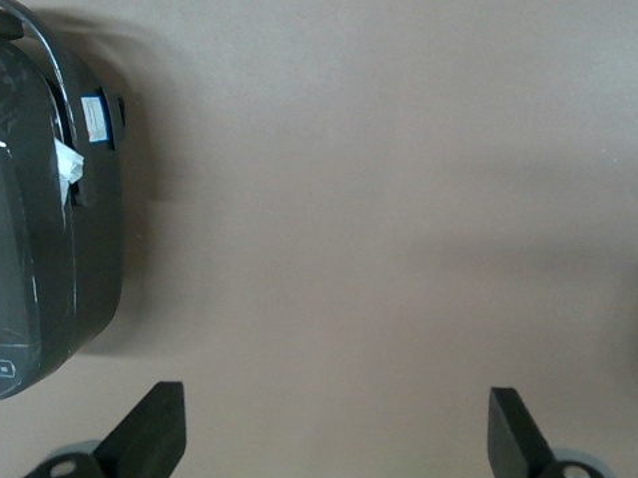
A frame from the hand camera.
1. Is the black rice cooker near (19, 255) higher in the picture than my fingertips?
yes
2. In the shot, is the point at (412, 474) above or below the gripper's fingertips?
below
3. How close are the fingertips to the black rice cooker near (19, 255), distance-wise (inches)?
~16.4 inches
